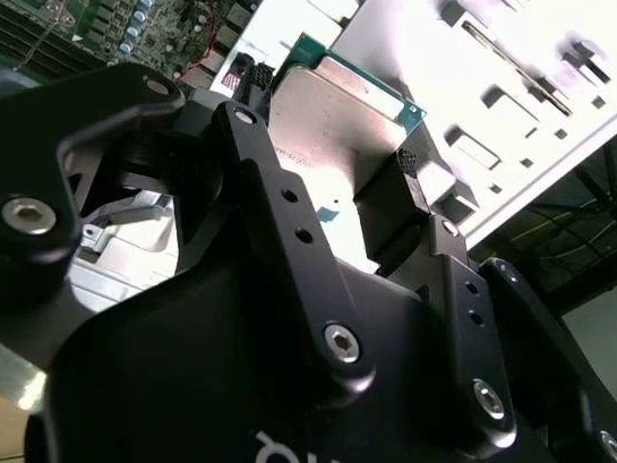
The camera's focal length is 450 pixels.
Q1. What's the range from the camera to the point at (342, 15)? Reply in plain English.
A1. About 35.6 centimeters from the camera.

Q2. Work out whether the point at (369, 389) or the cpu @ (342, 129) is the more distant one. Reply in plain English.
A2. The cpu @ (342, 129) is further.

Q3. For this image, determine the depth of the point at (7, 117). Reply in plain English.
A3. It's roughly 7.3 centimeters from the lens.

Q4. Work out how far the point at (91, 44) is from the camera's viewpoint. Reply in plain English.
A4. It's about 34.5 centimeters away.

